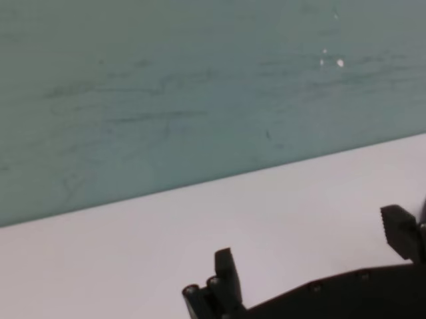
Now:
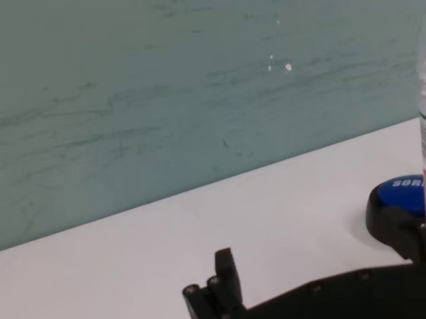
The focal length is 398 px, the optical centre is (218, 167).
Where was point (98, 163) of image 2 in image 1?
[143, 142]
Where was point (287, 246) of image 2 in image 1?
[336, 242]
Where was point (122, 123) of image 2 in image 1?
[170, 104]
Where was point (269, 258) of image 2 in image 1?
[320, 253]
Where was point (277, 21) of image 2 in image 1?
[335, 16]
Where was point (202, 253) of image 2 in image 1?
[249, 241]
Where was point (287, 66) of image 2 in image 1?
[339, 61]
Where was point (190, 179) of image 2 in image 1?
[229, 167]
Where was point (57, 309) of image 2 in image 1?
[105, 281]
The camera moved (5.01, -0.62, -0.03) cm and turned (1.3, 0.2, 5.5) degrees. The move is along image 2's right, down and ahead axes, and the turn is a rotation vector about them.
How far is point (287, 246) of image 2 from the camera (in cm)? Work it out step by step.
Match in image 1: (336, 242)
Lens distortion: small
Without the rotation = (336, 242) rotated by (-1.3, -0.2, -5.5) degrees = (342, 240)
Parallax in x = 342 − 287 = 55 px
Pixels from centre = 342 − 218 = 124 px
Depth = (focal length × move right − pixels from centre × move ahead) ÷ parallax = (398 × 5.01 − 124 × (-0.03)) ÷ 55 = (1993.98 − (-3.72)) ÷ 55 = 1997.7 ÷ 55 = 36.3 cm
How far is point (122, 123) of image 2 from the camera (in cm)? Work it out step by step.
Match in image 1: (170, 104)
Lens distortion: small
Without the rotation = (170, 104) rotated by (-1.3, -0.2, -5.5) degrees = (163, 118)
Parallax in x = 163 − 122 = 41 px
Pixels from centre = 163 − 218 = -55 px
Depth = (focal length × move right − pixels from centre × move ahead) ÷ parallax = (398 × 5.01 − (-55) × (-0.03)) ÷ 41 = (1993.98 − 1.65) ÷ 41 = 1992.33 ÷ 41 = 48.6 cm
